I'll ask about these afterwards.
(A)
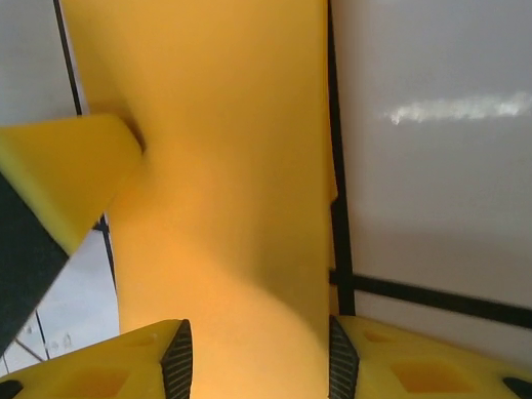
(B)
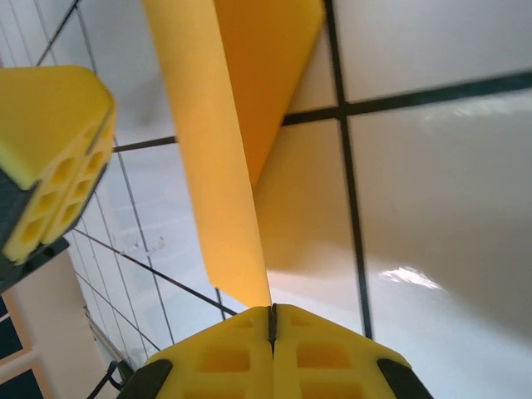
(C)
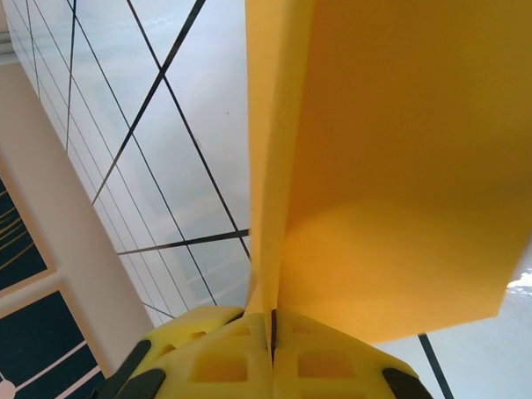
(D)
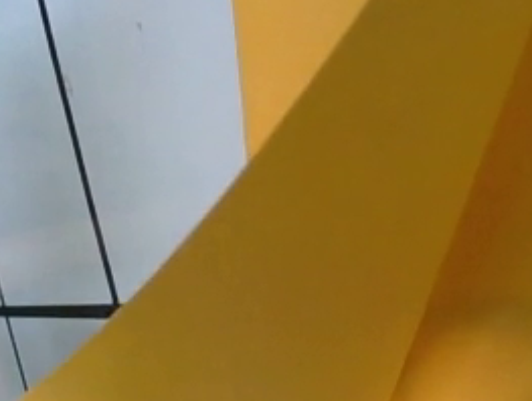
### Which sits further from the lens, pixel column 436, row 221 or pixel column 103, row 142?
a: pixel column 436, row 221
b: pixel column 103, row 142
b: pixel column 103, row 142

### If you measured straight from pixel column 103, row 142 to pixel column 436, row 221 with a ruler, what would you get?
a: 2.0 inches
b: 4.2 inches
b: 4.2 inches

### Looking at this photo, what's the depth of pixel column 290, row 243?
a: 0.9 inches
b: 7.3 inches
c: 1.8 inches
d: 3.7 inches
d: 3.7 inches

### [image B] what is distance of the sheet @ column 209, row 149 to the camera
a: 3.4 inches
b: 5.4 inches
b: 5.4 inches

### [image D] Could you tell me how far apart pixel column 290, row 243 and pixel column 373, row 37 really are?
1.0 inches

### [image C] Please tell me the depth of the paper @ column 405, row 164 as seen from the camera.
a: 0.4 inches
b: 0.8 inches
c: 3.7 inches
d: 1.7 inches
c: 3.7 inches

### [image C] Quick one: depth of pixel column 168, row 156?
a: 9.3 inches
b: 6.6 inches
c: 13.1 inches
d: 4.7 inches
a: 9.3 inches

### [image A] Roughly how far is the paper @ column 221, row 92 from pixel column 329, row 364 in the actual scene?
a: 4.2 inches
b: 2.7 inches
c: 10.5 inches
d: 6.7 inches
b: 2.7 inches

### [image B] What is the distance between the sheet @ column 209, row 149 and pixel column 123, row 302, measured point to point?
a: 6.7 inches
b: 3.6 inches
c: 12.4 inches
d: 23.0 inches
c: 12.4 inches

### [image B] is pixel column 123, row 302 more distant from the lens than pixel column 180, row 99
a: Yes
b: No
a: Yes

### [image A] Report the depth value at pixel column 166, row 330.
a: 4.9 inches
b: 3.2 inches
b: 3.2 inches

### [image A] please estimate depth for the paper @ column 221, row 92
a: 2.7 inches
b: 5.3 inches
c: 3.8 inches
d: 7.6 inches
c: 3.8 inches

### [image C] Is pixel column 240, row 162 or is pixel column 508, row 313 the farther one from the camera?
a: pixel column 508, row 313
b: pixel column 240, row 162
b: pixel column 240, row 162

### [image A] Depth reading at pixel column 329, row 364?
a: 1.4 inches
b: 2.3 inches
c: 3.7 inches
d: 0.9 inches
c: 3.7 inches

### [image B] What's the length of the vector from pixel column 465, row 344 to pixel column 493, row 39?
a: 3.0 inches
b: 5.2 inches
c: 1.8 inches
a: 3.0 inches

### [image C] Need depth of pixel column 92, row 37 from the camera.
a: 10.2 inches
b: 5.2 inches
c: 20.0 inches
a: 10.2 inches

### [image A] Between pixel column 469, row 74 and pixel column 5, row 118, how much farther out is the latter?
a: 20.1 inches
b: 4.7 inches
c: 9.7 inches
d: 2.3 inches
b: 4.7 inches

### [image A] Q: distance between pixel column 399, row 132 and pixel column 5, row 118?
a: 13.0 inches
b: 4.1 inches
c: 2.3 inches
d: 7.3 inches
d: 7.3 inches

